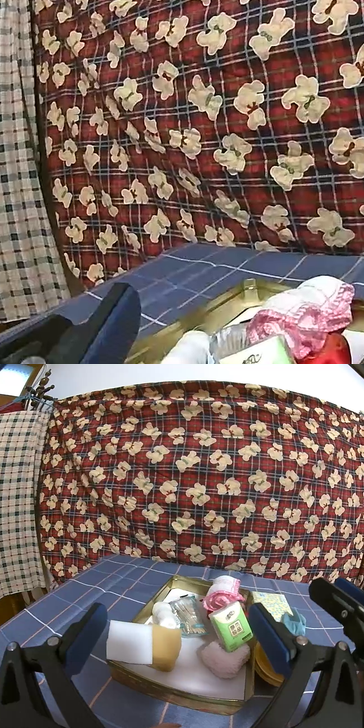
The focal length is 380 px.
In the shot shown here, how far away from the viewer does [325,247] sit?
576 millimetres

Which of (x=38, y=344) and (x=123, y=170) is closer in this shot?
(x=38, y=344)

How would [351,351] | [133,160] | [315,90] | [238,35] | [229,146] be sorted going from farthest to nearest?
[133,160] > [229,146] > [238,35] > [315,90] > [351,351]

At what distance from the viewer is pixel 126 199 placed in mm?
919

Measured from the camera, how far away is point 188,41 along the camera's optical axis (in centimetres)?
64.6

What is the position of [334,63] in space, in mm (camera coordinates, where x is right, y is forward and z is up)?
(206, 482, 167)

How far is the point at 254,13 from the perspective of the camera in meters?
0.557

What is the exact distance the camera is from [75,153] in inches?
39.20

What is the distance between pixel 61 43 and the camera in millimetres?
948

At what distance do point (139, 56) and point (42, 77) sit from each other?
0.435 metres

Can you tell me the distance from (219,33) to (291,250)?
39.4 cm

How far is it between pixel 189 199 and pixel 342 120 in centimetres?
37.0

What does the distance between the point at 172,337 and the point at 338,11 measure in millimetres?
463

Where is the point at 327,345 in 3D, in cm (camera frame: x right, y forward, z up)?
(11.1, 26.9, -13.2)

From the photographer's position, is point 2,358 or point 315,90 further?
point 315,90

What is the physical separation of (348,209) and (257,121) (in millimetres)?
196

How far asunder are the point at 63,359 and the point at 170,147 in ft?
2.155

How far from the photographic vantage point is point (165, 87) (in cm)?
70.8

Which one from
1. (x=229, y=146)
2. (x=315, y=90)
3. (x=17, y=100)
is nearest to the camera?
(x=315, y=90)

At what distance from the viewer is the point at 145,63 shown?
0.732 meters

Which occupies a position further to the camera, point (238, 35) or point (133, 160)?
point (133, 160)

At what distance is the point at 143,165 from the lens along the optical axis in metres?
0.861

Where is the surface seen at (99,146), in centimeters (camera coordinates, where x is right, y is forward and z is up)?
(-21.0, 94.4, 8.8)
